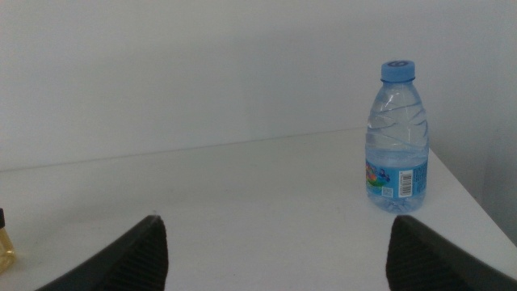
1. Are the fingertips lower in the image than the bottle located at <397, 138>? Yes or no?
Yes.
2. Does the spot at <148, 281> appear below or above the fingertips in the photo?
The spot at <148, 281> appears below the fingertips in the photo.
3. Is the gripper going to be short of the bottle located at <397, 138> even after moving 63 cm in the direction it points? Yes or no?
No.
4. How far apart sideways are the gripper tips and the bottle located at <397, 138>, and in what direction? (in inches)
It's 5.3 in to the right.
